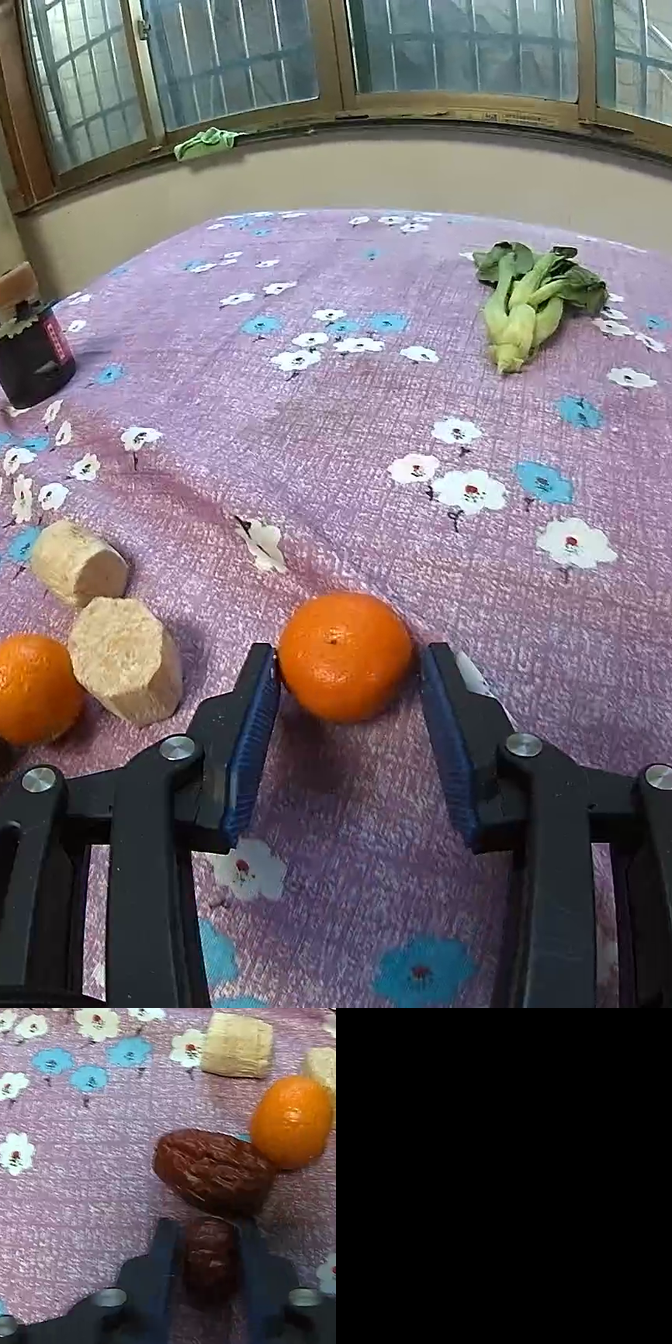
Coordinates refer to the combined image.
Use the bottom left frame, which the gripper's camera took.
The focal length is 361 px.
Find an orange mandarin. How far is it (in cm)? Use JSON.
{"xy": [290, 1121], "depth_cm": 12.6}
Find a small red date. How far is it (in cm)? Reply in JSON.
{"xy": [208, 1260], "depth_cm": 10.7}
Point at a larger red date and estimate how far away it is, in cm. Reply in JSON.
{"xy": [214, 1171], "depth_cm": 12.3}
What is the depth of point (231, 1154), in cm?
12.7
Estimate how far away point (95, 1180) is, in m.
0.139
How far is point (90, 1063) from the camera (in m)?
0.173
